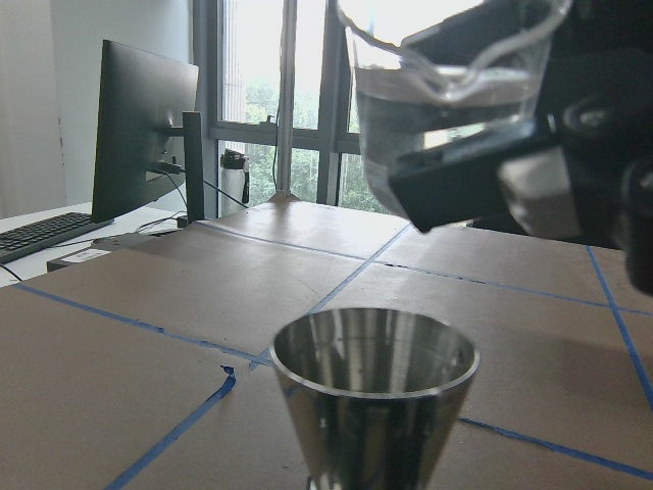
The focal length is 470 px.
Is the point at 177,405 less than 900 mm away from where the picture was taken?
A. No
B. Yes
B
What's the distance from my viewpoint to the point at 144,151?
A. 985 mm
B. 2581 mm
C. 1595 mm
A
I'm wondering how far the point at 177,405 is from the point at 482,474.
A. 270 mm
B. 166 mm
A
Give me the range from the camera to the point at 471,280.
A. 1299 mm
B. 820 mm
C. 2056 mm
B
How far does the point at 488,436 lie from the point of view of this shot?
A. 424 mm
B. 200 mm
A
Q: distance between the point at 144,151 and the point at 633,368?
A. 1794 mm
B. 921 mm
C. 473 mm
B
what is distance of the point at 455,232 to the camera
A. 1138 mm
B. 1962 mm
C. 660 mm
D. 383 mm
A
